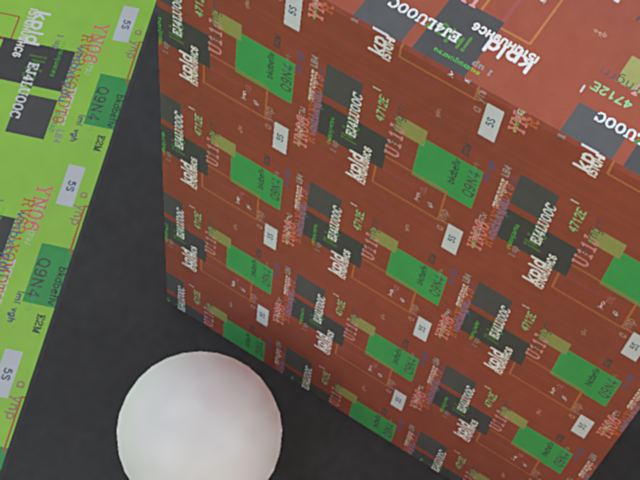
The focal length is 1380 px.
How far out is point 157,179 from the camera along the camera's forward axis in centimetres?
56.1

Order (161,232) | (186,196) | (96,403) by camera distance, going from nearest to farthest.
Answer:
(186,196), (96,403), (161,232)

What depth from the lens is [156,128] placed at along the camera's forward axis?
573 millimetres

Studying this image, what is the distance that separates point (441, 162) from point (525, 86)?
0.038 m

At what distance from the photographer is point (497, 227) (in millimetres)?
364

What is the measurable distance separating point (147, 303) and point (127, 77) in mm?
870

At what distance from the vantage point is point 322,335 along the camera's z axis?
47.7 cm

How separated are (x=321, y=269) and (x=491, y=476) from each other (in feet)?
0.343

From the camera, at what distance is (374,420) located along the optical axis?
1.660ft

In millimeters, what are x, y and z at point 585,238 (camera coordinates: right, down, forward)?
(66, 0, 346)

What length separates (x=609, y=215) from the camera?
0.333 m

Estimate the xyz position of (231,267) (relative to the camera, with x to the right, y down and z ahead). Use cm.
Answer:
(-3.1, 0.9, 47.7)

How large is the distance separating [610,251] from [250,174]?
123mm

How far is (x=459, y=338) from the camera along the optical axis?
42.2cm

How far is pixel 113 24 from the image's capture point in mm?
1405

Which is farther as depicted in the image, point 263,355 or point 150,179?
point 150,179

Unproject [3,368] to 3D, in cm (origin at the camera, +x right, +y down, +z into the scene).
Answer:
(-27.7, 11.3, 121.1)

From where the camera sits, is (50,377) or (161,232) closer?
(50,377)

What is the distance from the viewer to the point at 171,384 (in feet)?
1.506

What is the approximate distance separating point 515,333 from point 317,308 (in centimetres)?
8.5

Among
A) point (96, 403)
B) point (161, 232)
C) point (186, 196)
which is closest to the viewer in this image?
point (186, 196)

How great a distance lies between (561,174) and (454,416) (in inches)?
6.05

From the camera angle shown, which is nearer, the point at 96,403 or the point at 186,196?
the point at 186,196
